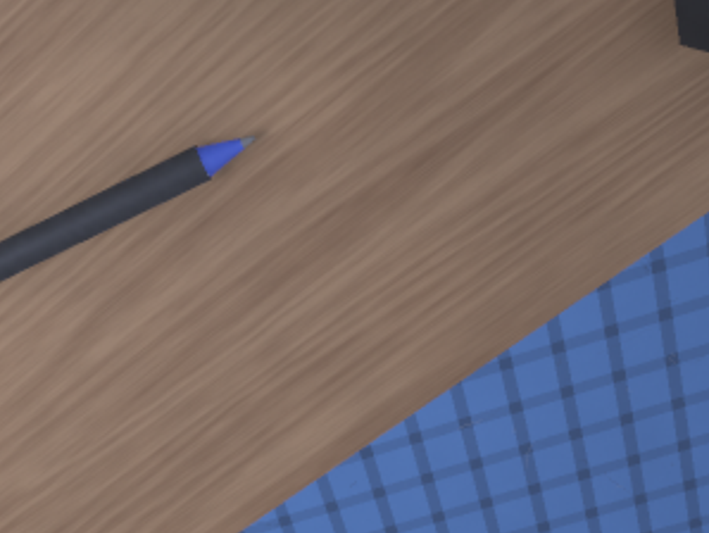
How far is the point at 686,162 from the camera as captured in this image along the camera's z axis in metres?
0.36

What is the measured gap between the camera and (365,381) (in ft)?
1.21

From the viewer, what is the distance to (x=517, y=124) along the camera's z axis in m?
0.34

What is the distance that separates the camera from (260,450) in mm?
373

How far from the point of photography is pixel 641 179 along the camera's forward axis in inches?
14.18

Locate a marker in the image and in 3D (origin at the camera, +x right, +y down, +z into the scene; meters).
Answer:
(96, 215), at (-0.089, -0.018, 0.315)
